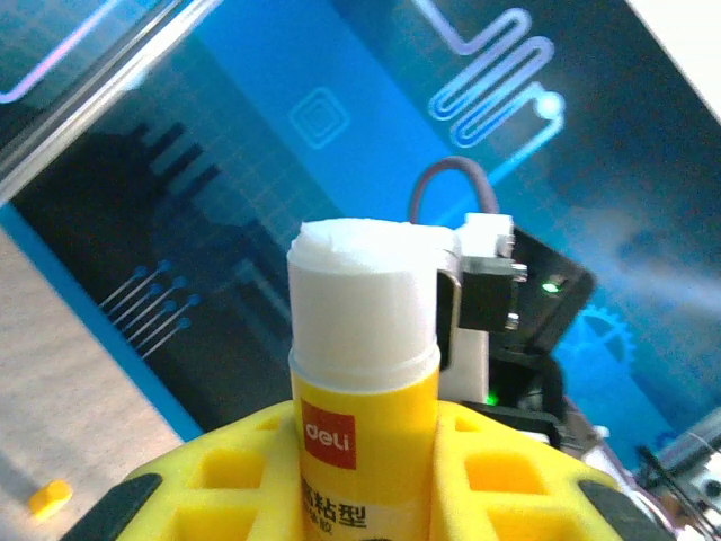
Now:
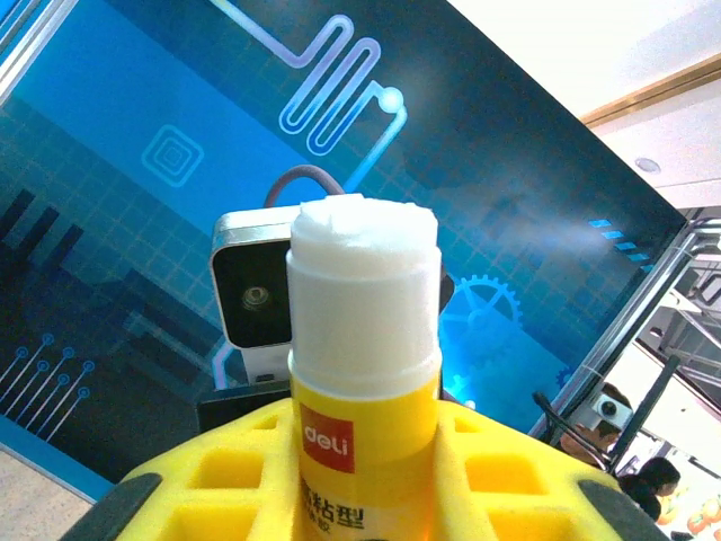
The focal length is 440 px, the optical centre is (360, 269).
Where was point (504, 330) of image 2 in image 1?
[609, 371]
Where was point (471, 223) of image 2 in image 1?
[603, 251]
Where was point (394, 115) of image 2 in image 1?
[549, 121]
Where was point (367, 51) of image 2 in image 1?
[538, 50]
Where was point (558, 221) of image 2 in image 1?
[701, 271]
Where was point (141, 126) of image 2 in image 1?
[297, 83]
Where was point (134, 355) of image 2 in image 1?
[236, 300]
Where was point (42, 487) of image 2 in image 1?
[134, 398]
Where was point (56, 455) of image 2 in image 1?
[147, 374]
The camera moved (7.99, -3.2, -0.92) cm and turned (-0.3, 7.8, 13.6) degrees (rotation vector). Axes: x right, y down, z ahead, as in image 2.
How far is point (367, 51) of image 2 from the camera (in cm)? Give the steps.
Match in image 1: (538, 50)
Lens distortion: small
Without the rotation = (538, 50) rotated by (0.3, -7.8, -13.6) degrees = (419, 27)
Parallax in x = 419 - 367 = 52 px
Pixels from centre = 419 - 360 = 59 px
Depth = (focal length * move right - pixels from centre * move ahead) / parallax = (440 * 7.99 - 59 * (-0.92)) / 52 = (3515.6 - (-54.28)) / 52 = 3569.88 / 52 = 68.7 cm
